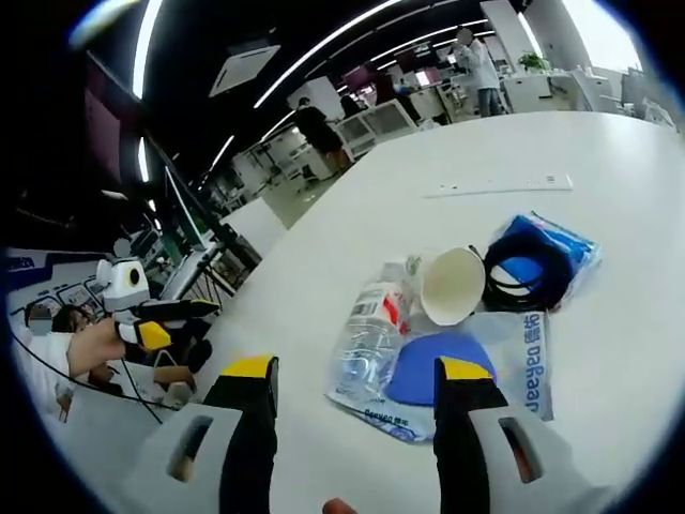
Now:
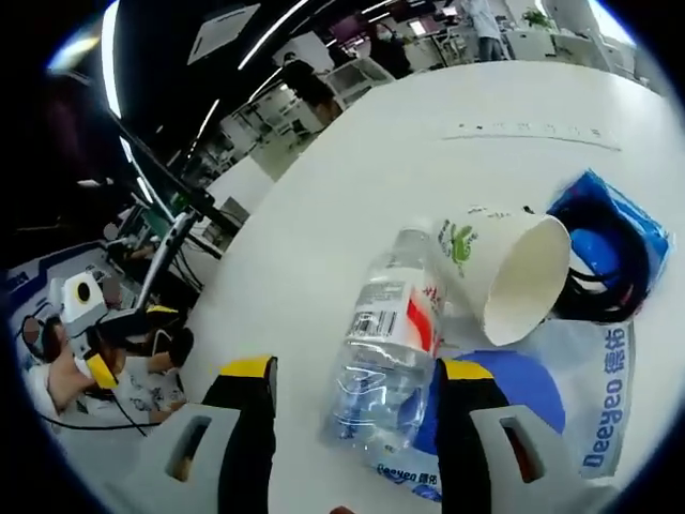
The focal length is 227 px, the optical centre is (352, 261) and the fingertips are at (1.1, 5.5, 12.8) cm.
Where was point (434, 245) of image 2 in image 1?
[403, 270]
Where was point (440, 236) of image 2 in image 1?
[406, 264]
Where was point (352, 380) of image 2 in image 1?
[349, 353]
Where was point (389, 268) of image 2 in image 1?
[375, 283]
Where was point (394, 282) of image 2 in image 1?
[377, 289]
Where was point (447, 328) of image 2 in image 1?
[413, 321]
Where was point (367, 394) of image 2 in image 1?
[358, 362]
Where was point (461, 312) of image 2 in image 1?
[419, 309]
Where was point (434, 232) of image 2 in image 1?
[404, 263]
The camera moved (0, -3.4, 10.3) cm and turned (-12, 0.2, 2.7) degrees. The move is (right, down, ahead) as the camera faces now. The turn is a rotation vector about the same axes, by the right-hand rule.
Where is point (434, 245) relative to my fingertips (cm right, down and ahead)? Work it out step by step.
In image 1: (403, 270)
Lens distortion: too large to triangulate
Depth by eye: about 14.7 cm
Right of the camera: about 5.5 cm
Down from the camera: about -1.1 cm
From the fingertips = (right, down, depth) - fingertips = (5.5, -1.1, 14.7) - (1.1, 5.5, 12.8) = (4.4, -6.6, 1.9) cm
If I closed now, would that point be between the fingertips? no
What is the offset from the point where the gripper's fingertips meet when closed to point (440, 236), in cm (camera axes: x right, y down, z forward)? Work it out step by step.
In image 1: (406, 264)
Lens distortion: too large to triangulate
Depth by eye: about 14.0 cm
Right of the camera: about 5.7 cm
Down from the camera: about -1.6 cm
From the fingertips = (right, down, depth) - fingertips = (5.7, -1.6, 14.0) - (1.1, 5.5, 12.8) = (4.6, -7.1, 1.2) cm
If I closed now, would that point be between the fingertips? no
